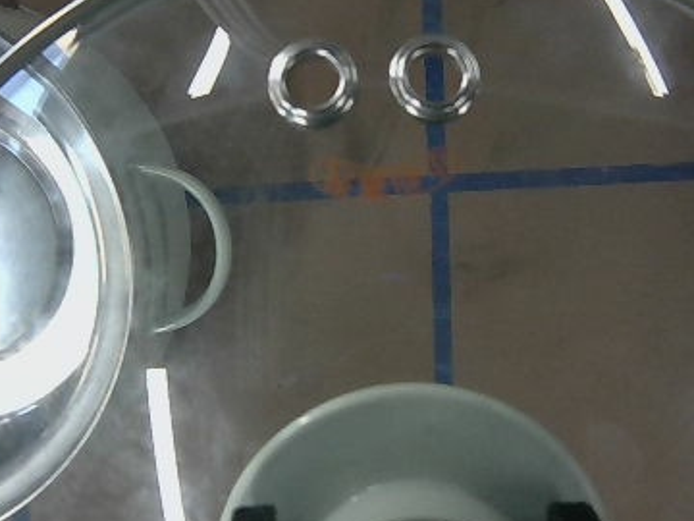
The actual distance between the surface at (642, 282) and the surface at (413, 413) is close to 35.8 cm.
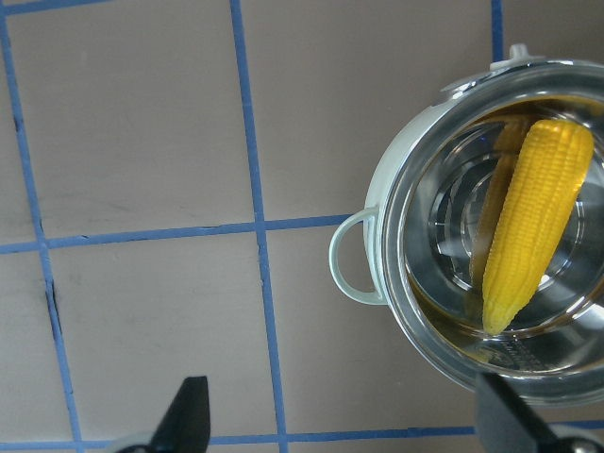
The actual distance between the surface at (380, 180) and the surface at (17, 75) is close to 38.6 cm.
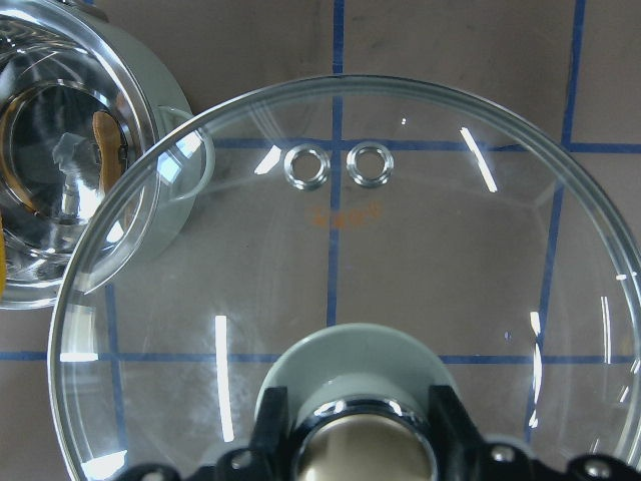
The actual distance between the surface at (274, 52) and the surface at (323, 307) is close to 25.3 cm.
